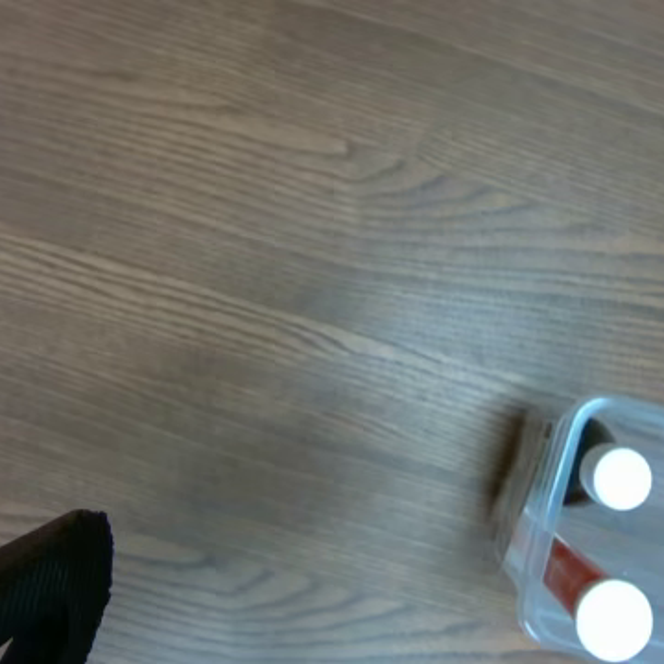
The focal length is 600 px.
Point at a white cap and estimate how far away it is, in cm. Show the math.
Pixel: (616, 618)
Opposite edges: (576, 620), (652, 620)
Span in pixels = 652 - 576 = 76 px
True span ≈ 3.4 cm
Distance = focal length · true span / span in pixels = 600 · 3.4 / 76 = 26.8 cm
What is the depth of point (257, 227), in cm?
39.5
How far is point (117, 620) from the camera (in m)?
0.371
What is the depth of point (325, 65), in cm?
40.7
